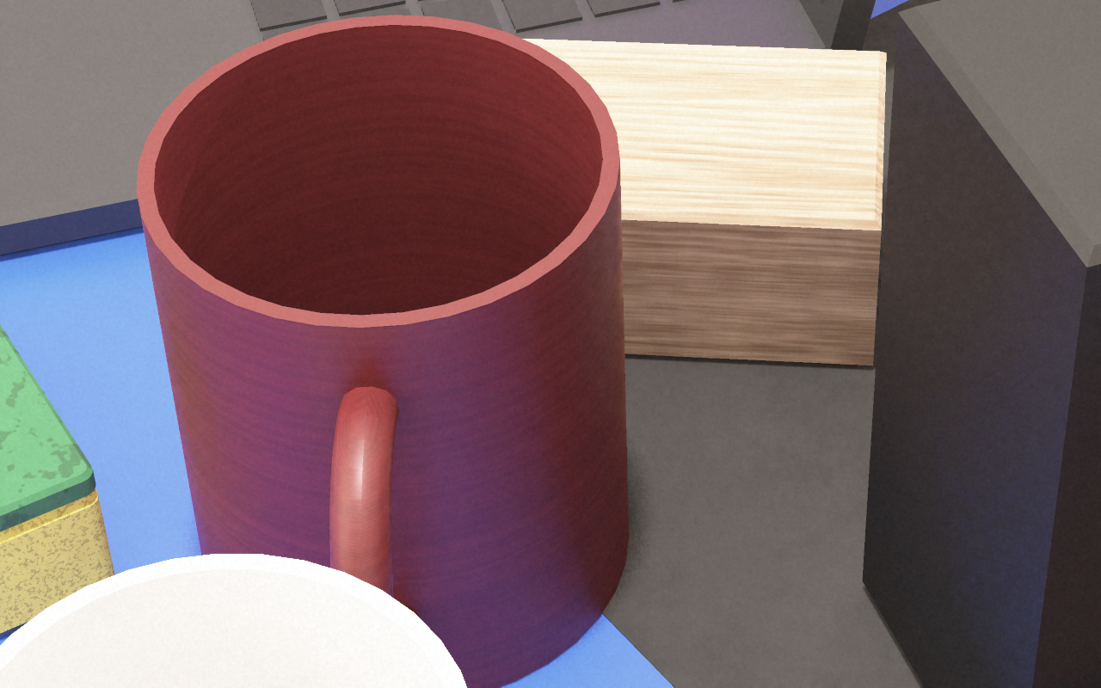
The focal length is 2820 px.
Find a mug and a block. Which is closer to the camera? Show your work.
Mug: at (433, 396), depth ≈ 47.4 cm
Block: at (745, 196), depth ≈ 56.8 cm
Compare the depths: 47.4 < 56.8
Answer: mug
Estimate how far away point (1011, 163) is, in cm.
42.1
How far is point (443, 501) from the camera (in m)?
0.491
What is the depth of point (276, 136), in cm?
52.9
